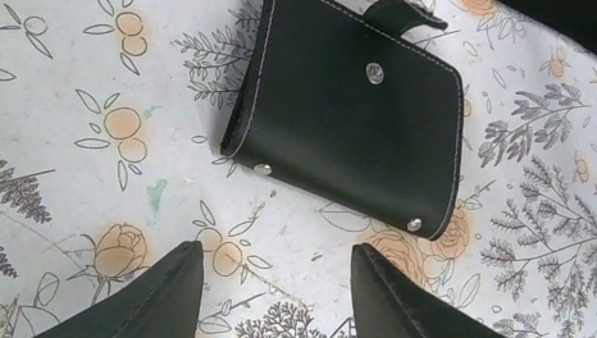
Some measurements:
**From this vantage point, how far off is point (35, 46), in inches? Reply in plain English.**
Point (35, 46) is at a depth of 7.0 inches.

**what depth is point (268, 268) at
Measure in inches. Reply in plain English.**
The z-distance from the camera to point (268, 268) is 8.2 inches.

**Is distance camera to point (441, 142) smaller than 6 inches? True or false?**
false

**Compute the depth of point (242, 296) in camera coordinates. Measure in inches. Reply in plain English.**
The z-distance from the camera to point (242, 296) is 7.9 inches.

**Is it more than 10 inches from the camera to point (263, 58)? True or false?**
false

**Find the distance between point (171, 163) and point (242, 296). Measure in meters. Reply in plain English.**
The estimated distance from point (242, 296) to point (171, 163) is 0.055 meters.

